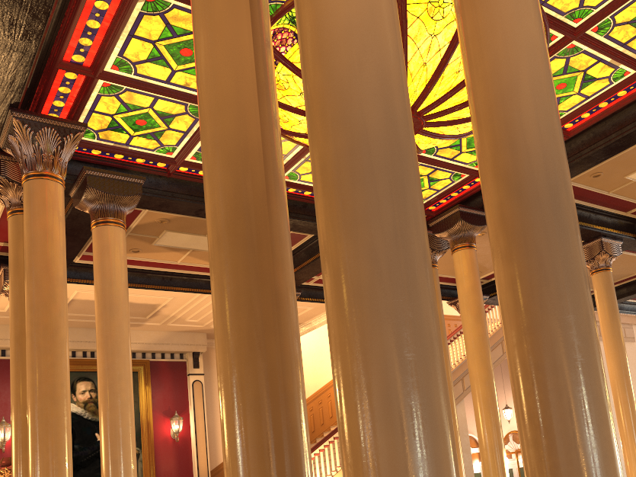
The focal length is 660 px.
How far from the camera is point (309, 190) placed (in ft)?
30.1

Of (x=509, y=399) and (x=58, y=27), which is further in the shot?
(x=509, y=399)

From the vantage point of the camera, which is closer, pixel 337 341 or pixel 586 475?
pixel 337 341

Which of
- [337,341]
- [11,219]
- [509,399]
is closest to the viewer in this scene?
[337,341]

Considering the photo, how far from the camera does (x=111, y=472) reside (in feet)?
21.8

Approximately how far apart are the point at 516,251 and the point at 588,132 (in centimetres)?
657

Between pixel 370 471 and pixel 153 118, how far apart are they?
20.4 feet

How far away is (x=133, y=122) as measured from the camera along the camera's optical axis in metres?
7.43

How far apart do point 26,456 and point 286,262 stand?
4.80 metres

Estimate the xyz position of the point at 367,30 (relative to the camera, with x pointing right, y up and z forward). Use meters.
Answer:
(0.15, 0.64, 2.24)

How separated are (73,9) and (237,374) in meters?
4.31

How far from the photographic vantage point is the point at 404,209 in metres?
2.04

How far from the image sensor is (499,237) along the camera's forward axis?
8.47ft

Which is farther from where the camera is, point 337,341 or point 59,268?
point 59,268

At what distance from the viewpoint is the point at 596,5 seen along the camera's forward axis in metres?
6.35

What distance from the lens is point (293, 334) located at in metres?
2.68

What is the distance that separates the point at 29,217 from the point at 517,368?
530 cm

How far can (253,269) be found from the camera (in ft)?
8.83

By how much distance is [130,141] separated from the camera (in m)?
7.76

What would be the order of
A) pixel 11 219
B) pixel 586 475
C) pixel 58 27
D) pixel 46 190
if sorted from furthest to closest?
pixel 11 219 → pixel 46 190 → pixel 58 27 → pixel 586 475

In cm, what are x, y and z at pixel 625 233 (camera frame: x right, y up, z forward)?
(538, 11, 1145)

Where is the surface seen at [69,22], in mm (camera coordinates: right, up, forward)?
(-2009, 1691, 5951)

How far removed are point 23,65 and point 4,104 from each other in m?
0.62
